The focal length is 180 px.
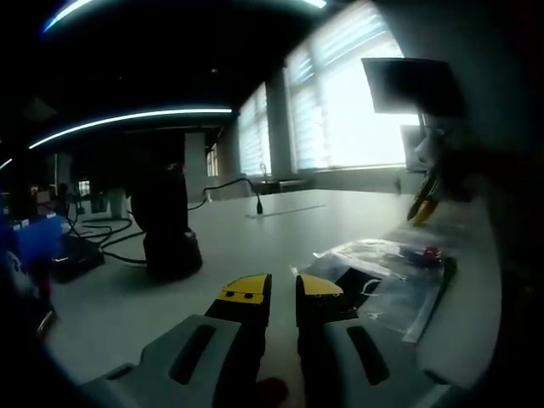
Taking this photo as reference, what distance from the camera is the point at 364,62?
0.694 meters

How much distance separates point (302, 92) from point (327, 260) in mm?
2428

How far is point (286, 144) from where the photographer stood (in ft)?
8.483

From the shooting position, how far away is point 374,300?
126mm

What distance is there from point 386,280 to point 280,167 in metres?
2.799

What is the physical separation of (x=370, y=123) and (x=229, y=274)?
5.366ft

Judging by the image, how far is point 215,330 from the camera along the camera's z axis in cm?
5.7

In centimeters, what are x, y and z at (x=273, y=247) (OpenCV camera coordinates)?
(-0.9, 8.9, 33.3)

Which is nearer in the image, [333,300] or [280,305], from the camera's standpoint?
[333,300]

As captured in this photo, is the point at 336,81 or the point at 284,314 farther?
the point at 336,81

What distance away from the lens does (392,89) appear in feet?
2.228

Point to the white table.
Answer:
(255, 238)

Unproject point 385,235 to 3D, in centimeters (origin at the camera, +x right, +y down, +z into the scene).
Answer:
(20.9, 6.6, 30.0)

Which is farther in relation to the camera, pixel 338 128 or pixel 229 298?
pixel 338 128

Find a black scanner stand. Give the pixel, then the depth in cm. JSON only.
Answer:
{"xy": [168, 229], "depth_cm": 20.1}

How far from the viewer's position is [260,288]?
92 mm

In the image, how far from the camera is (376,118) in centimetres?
126.8

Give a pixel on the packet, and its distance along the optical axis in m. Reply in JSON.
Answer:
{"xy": [387, 276], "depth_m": 0.146}

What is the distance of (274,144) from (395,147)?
2.050 meters

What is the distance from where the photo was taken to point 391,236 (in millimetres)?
282
